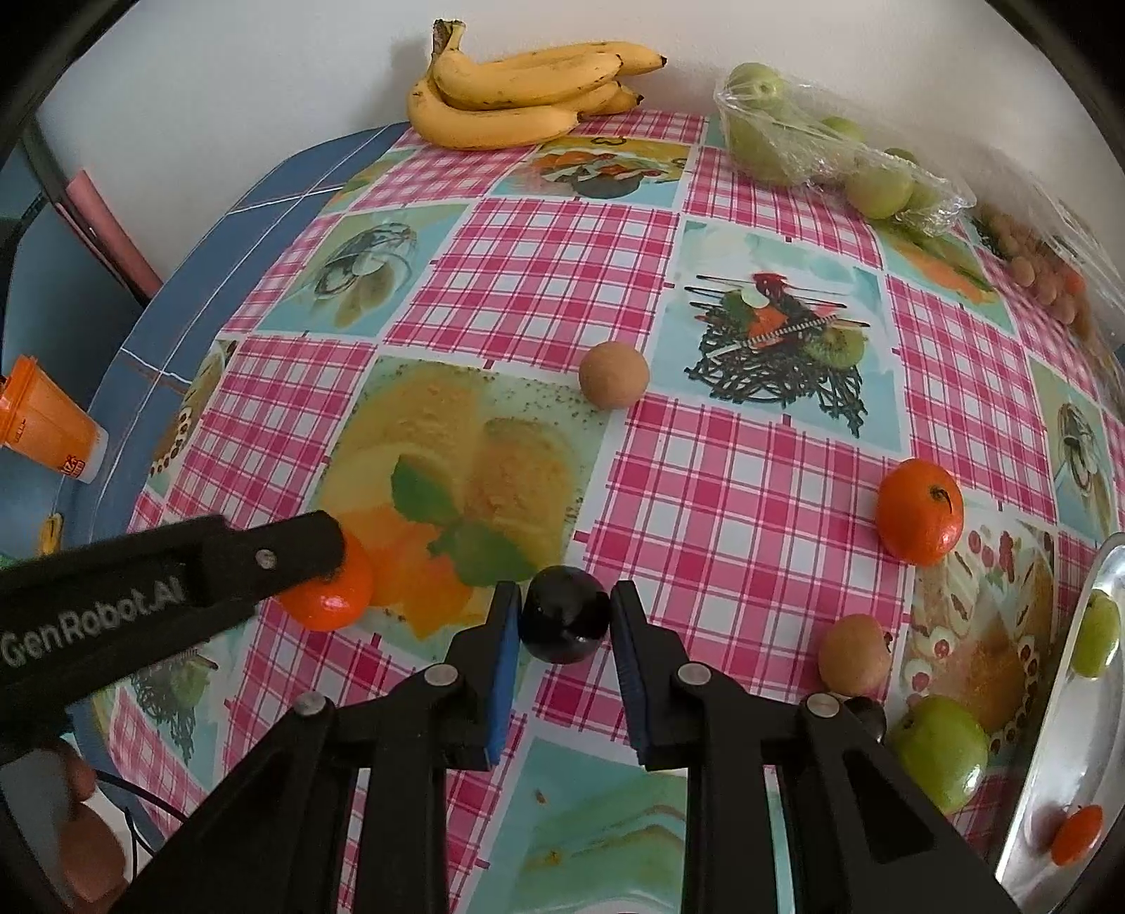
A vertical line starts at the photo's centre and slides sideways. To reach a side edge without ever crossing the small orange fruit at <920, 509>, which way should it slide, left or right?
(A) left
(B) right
(A)
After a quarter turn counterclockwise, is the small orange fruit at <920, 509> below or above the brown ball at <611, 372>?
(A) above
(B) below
(A)
